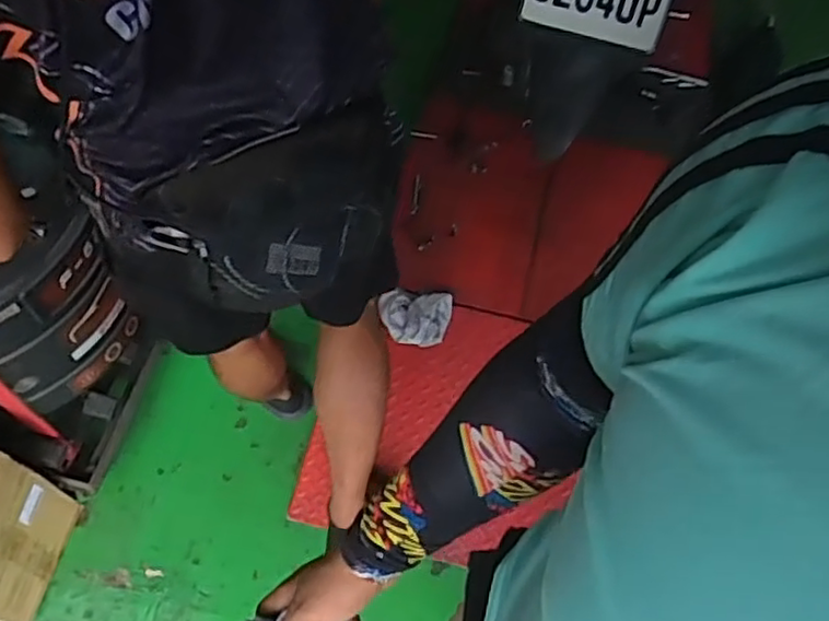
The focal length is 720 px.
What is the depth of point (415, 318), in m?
1.474
